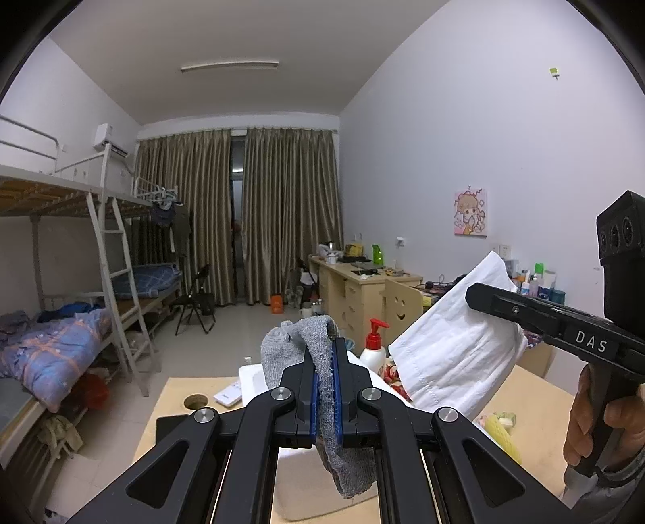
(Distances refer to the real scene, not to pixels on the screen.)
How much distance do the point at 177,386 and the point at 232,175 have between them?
11.197 ft

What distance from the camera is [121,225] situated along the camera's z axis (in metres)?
1.338

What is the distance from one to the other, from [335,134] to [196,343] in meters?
3.419

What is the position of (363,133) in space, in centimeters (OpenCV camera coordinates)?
(47.4, -176.9, 257.8)

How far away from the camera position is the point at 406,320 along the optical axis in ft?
3.682

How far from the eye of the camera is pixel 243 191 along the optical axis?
3158 mm

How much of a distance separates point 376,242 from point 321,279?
746mm

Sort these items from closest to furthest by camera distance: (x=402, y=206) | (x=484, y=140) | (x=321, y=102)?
(x=484, y=140), (x=402, y=206), (x=321, y=102)

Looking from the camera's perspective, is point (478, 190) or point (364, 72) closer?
point (478, 190)

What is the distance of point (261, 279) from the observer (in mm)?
3415

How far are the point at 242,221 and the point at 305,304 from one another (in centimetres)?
148.5

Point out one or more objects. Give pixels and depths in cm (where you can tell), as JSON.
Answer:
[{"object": "grey knitted sock", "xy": [347, 464], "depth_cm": 9.0}, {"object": "cloth", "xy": [456, 363], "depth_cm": 15.7}, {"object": "black phone", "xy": [169, 423]}, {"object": "yellow foam net", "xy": [502, 437]}, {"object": "white foam box", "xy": [254, 373], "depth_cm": 29.7}]

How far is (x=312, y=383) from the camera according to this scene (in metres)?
0.089

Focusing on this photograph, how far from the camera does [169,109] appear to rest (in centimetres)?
235.5

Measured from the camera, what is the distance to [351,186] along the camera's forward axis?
3.097 m

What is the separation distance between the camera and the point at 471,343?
6.10 inches

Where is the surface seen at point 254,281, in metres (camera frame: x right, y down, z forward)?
(-0.983, 0.002, 3.402)

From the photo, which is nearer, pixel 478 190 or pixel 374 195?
pixel 478 190
